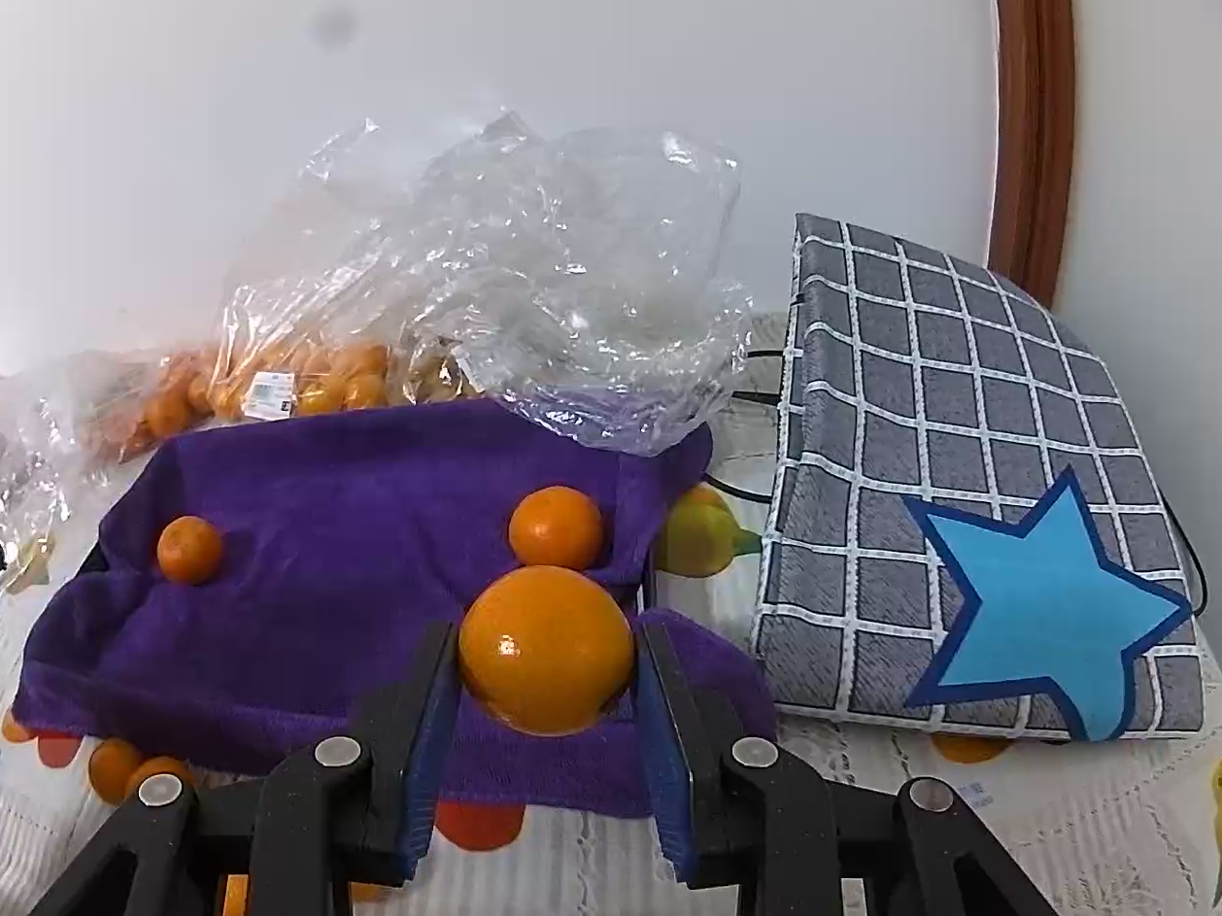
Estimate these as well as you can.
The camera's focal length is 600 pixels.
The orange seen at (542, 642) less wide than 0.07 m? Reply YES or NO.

YES

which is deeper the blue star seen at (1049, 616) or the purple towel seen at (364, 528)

The purple towel

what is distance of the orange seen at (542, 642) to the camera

10.4 cm

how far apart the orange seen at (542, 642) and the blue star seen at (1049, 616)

23.5 cm

